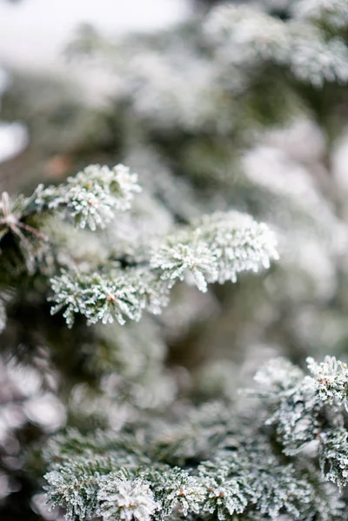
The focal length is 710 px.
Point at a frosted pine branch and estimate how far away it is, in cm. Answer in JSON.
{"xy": [164, 266], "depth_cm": 36.0}
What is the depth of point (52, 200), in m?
0.377
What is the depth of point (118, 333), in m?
0.470
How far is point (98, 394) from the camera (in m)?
0.472
